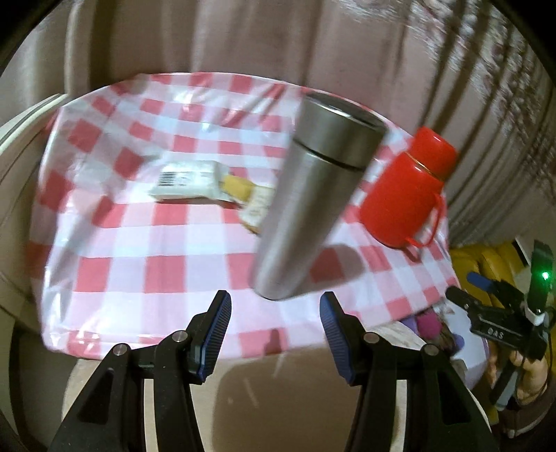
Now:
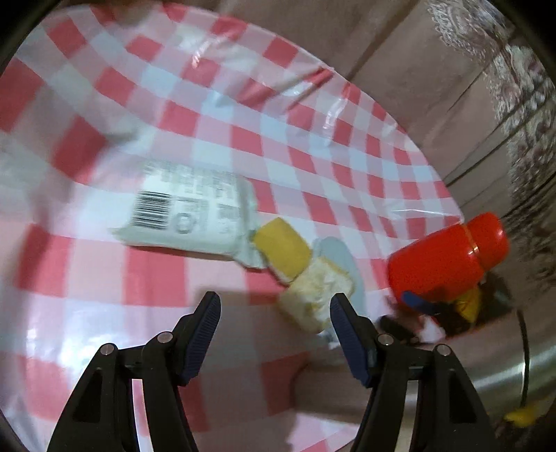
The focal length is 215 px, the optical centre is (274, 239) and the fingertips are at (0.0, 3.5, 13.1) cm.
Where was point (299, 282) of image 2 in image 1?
[249, 202]
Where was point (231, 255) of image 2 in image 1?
[210, 196]
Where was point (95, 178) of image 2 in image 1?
[138, 178]
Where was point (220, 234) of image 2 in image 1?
[202, 184]
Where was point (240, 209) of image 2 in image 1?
[213, 173]
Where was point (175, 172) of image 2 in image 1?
[178, 163]
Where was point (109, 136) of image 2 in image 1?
[144, 157]
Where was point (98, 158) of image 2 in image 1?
[139, 168]
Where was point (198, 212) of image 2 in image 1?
[190, 176]
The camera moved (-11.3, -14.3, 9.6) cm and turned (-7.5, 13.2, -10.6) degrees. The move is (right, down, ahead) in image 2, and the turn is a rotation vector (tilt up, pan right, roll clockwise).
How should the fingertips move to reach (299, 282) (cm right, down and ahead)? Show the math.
Same point in image 1: (249, 202)
Lens distortion: small
Without the rotation = (249, 202) rotated by (7.5, -13.2, 10.6) degrees = (206, 160)
Shift in y = 160 − 282 = -122 px
Pixels from centre = 160 − 239 = -79 px
Depth = (focal length × move down − pixels from centre × move ahead) / shift = (215 × (-14.3) − (-79) × 9.6) / (-122) = (-3074.5 − (-758.4)) / (-122) = -2316.1 / (-122) = 19.0 cm
Right of the camera = (x − centre x) × depth / focal length = (299 − 274) × 19.0 / 215 = 2.2 cm
Down from the camera = (y − centre y) × depth / focal length = (282 − 239) × 19.0 / 215 = 3.8 cm
Offset = (right, down, depth) − fingertips = (2.2, 3.8, 19.0) − (0.0, 3.5, 13.1) = (2.2, 0.3, 5.9) cm
Between the fingers? no
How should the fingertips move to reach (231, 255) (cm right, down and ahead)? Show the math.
Same point in image 1: (210, 196)
Lens distortion: small
Without the rotation = (210, 196) rotated by (7.5, -13.2, 10.6) degrees = (161, 142)
Shift in y = 142 − 255 = -113 px
Pixels from centre = 142 − 239 = -97 px
Depth = (focal length × move down − pixels from centre × move ahead) / shift = (215 × (-14.3) − (-97) × 9.6) / (-113) = (-3074.5 − (-931.2)) / (-113) = -2143.3 / (-113) = 19.0 cm
Right of the camera = (x − centre x) × depth / focal length = (231 − 274) × 19.0 / 215 = -3.8 cm
Down from the camera = (y − centre y) × depth / focal length = (255 − 239) × 19.0 / 215 = 1.4 cm
Offset = (right, down, depth) − fingertips = (-3.8, 1.4, 19.0) − (0.0, 3.5, 13.1) = (-3.8, -2.1, 5.9) cm
Between the fingers? no
